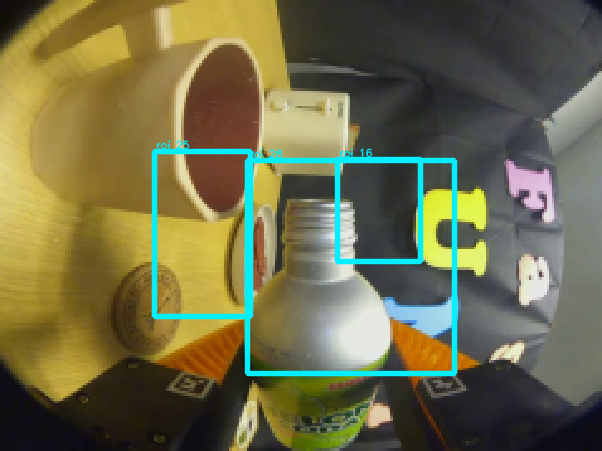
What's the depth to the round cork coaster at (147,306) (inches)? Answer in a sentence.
Seen from the camera, the round cork coaster at (147,306) lies at a depth of 6.8 in.
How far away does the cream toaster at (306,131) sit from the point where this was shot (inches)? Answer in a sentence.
The distance between the lens and the cream toaster at (306,131) is 15.5 in.
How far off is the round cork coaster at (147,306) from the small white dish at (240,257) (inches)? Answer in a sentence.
distance from the small white dish at (240,257) to the round cork coaster at (147,306) is roughly 6.8 in
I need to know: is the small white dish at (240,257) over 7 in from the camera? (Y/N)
Y
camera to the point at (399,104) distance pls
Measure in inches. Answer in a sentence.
The camera is separated from the point at (399,104) by 32.8 in.
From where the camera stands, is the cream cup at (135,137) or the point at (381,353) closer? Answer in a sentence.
The nearer to the camera, of the cream cup at (135,137) and the point at (381,353), is the cream cup at (135,137).
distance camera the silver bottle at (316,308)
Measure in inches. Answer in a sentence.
Relative to the camera, the silver bottle at (316,308) sits at a depth of 3.6 in.
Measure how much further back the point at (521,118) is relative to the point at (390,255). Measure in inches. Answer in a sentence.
The additional distance from the camera to the point at (521,118), beyond the point at (390,255), is 5.2 in.
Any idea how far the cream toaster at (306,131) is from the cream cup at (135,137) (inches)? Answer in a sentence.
A string stretched from the cream toaster at (306,131) to the cream cup at (135,137) would measure 14.6 in.
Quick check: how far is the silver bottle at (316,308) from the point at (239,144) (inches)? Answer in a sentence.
The silver bottle at (316,308) and the point at (239,144) sit about 4.1 in from each other.
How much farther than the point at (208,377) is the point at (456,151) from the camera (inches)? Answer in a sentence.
The front-to-back separation from the point at (208,377) back to the point at (456,151) is 28.8 in.
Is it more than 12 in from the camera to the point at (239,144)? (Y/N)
N
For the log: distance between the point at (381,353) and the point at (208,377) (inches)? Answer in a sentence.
A straight line from the point at (381,353) to the point at (208,377) would be 2.7 in long.
